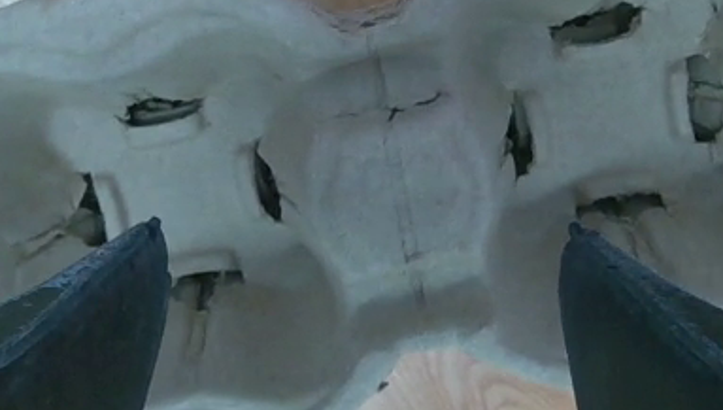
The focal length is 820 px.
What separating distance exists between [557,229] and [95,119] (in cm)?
12.0

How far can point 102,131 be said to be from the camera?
20.5cm

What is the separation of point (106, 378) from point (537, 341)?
9.6cm

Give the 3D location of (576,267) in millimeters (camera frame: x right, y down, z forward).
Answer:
(37, 10, 140)

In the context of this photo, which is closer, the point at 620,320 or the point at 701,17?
the point at 620,320

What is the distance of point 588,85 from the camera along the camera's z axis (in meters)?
0.203

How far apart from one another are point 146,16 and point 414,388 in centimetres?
16.4

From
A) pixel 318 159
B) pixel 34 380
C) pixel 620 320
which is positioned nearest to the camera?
pixel 34 380

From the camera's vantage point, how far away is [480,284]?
173mm

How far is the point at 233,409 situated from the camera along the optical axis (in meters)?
0.181

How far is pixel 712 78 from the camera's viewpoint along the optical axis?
0.642 feet

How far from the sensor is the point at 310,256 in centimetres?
21.0

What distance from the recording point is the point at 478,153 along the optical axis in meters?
0.169

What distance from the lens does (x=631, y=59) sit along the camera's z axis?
0.657 ft

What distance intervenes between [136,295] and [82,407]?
0.088 ft

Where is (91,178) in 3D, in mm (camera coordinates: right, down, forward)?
(-69, -7, 210)

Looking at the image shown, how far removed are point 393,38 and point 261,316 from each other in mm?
78

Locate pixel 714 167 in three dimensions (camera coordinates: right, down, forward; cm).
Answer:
(8.9, -1.0, 20.4)

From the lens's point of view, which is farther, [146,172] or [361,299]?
[146,172]

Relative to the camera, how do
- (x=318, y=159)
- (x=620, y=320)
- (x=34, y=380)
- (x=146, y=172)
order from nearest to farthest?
1. (x=34, y=380)
2. (x=620, y=320)
3. (x=318, y=159)
4. (x=146, y=172)

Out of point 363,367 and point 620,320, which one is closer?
point 620,320

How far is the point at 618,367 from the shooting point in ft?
0.387

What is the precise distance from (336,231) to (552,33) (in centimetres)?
7.9
